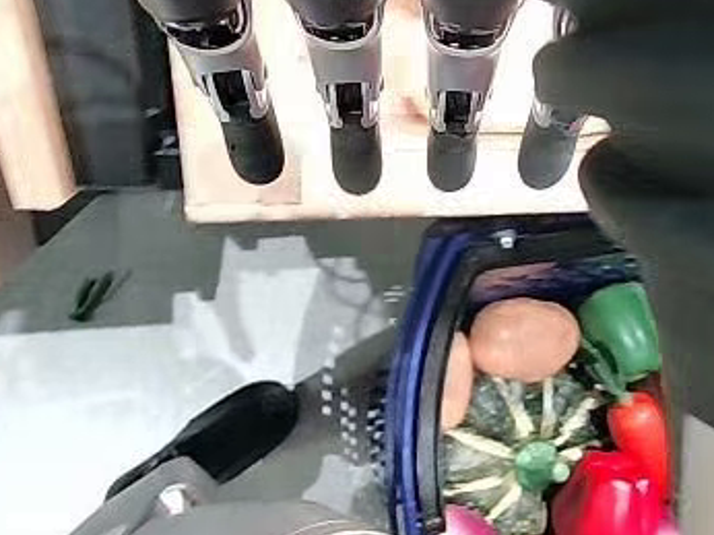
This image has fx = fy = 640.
> How far away from the viewer does point [151, 387] sit, in cm? A rough figure will do. Format: JSON
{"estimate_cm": 65}
> I want to know how far point [69, 505] is from the camera. Give it in cm. A rough figure will do. Format: JSON
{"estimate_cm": 63}
> Can you estimate how far point [151, 387] is from point [69, 505], in cm? A rough figure will do. Format: JSON
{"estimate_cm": 13}
> Estimate the distance from the camera to point [568, 465]. Give it in cm. A rough figure will do. Format: JSON
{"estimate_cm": 51}
> Tell me how far into the scene point [176, 410] sits, measured from the camera. Give it in cm. A rough figure will do. Format: JSON
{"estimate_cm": 65}
